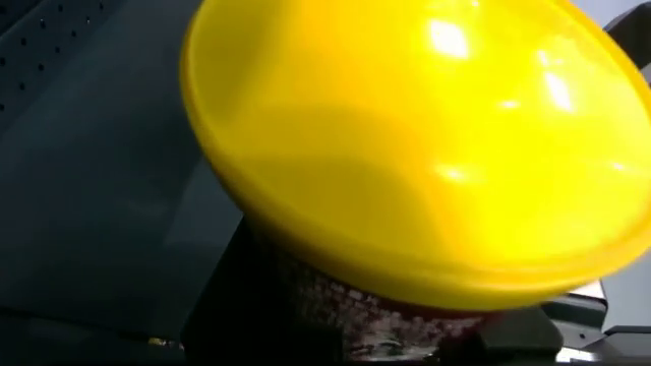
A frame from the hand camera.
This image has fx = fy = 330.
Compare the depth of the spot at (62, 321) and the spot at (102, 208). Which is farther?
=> It would be the spot at (102, 208).
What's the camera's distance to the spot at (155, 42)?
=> It's roughly 33.4 cm from the lens.
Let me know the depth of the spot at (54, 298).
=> Looks like 20.1 cm.
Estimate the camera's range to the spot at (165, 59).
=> The camera is 32.3 cm from the spot at (165, 59).
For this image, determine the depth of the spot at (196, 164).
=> 26.6 cm.
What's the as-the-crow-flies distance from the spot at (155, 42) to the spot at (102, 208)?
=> My estimate is 19.0 cm.
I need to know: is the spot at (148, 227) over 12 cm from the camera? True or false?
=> True.
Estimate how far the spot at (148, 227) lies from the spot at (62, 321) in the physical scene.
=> That's roughly 7.0 cm.
